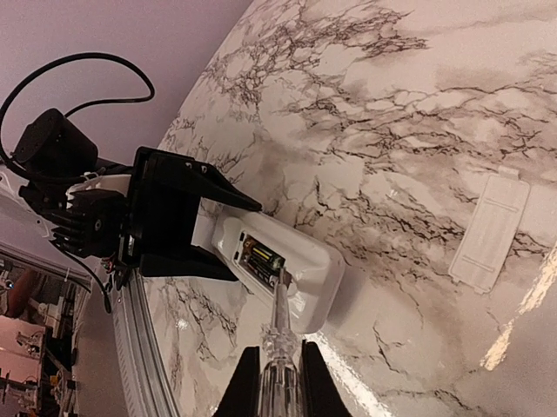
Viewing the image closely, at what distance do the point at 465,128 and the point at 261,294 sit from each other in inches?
6.02

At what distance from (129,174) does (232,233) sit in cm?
11.4

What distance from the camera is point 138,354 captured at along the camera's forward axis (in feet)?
1.112

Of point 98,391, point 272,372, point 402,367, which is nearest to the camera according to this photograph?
point 272,372

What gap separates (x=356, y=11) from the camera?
0.263m

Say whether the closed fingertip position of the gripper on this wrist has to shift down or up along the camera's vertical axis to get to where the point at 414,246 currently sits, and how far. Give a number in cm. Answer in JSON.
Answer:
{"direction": "up", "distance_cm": 3.0}

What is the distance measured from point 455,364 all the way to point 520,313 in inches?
1.46

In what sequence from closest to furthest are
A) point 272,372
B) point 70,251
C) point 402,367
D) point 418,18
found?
point 272,372, point 402,367, point 70,251, point 418,18

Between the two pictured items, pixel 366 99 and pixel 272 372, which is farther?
pixel 366 99

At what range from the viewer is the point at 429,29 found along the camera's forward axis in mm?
182

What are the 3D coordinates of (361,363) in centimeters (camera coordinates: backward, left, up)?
(-13.9, -4.7, -8.3)

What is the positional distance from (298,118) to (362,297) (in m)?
0.172

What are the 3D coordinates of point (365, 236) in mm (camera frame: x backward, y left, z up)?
(-170, -55, -18)

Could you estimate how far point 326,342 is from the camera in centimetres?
16.0

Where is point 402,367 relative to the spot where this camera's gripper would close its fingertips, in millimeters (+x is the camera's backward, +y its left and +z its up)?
(-28, -61, -27)

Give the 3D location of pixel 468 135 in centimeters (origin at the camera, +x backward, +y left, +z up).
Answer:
(-13.9, -10.9, 4.0)

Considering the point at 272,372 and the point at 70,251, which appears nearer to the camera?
the point at 272,372

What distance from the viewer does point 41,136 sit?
0.190m

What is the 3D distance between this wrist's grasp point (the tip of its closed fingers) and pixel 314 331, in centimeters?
5.6

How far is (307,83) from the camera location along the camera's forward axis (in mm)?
278

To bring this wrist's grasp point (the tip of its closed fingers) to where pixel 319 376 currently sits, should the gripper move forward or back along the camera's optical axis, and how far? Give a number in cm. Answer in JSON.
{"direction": "back", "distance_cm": 2.3}

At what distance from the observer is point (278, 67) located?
0.340 m

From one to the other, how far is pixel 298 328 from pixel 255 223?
7.6 centimetres

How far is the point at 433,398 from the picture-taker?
104 mm

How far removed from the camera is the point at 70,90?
545 mm

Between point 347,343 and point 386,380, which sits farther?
point 347,343

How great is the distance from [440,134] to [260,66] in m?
0.297
